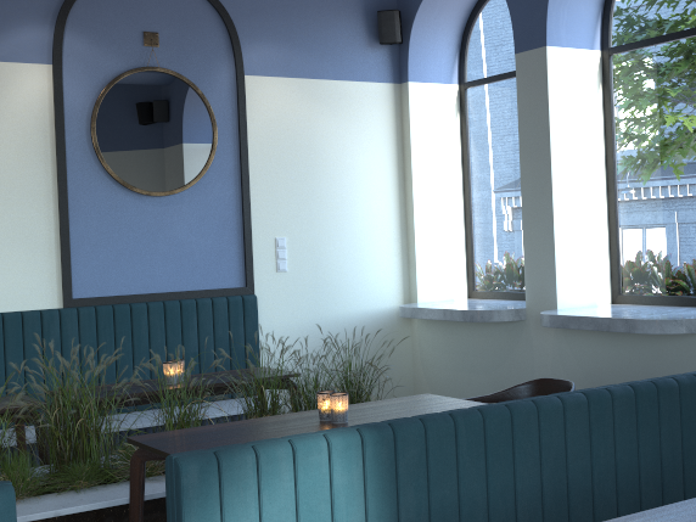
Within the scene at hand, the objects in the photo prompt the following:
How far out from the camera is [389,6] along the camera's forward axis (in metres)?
8.21

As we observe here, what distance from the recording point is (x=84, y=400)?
5110 mm

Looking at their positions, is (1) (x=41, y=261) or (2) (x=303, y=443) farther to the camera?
(1) (x=41, y=261)

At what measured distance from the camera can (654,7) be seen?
6601 millimetres

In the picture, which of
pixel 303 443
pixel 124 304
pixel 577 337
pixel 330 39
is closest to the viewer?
pixel 303 443

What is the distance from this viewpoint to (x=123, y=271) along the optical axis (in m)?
7.18

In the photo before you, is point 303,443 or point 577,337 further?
point 577,337

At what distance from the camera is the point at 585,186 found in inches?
273

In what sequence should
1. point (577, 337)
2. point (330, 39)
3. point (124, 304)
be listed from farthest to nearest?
1. point (330, 39)
2. point (124, 304)
3. point (577, 337)

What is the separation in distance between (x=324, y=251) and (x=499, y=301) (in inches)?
52.7

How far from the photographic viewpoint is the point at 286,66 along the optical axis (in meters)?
7.77

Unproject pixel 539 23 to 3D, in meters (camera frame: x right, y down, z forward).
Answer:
(1.22, -1.52, 6.81)

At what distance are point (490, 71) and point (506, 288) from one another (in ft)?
5.41

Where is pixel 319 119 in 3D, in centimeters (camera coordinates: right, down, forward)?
(-20, -103, 791)

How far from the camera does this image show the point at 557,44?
681 cm

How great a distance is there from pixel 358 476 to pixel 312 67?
5186 millimetres

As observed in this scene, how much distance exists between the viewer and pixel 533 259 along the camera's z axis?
698 cm

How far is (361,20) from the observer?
8089 mm

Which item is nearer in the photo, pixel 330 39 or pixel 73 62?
pixel 73 62

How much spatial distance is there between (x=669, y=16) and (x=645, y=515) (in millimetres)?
4505

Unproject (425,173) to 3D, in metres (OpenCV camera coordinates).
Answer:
(0.59, -0.67, 8.24)

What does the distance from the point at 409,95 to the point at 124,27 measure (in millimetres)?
2167

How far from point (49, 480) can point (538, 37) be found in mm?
4031
